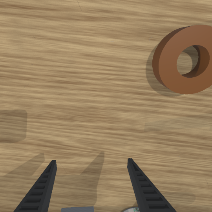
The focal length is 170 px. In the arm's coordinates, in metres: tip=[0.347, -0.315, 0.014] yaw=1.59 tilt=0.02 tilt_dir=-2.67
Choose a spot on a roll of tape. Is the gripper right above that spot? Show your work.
Roll of tape: pixel (205, 65)
Spot straight below the gripper: (91, 136)
Gap right in the image ≈ 0.120 m
Gap up in the image ≈ 0.089 m
Image right, in the arm's axes = (cos(yaw), sin(yaw)) = (cos(1.59), sin(1.59)) = (-0.019, 1.000)
Image up, in the arm's axes = (-sin(yaw), cos(yaw)) = (-1.000, -0.019)
Move = gap right × image right + gap up × image up = 0.120 × (-0.019, 1.000) + 0.089 × (-1.000, -0.019) = (-0.091, 0.118) m
Target = tip + move = (0.347, -0.315) + (-0.091, 0.118) = (0.256, -0.197) m
Distance to move = √((-0.091)² + 0.118²) = 0.149 m
Lined up (within 0.02 m)? 0.149 ≥ 0.02, so no
